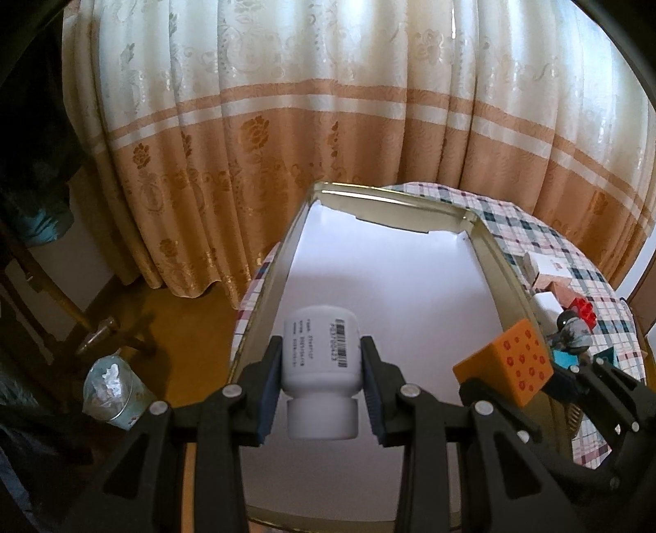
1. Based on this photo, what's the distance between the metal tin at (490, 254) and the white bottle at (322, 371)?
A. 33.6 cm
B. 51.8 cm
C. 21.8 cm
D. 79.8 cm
C
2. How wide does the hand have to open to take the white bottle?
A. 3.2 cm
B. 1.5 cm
A
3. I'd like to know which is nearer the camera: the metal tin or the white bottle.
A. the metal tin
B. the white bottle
B
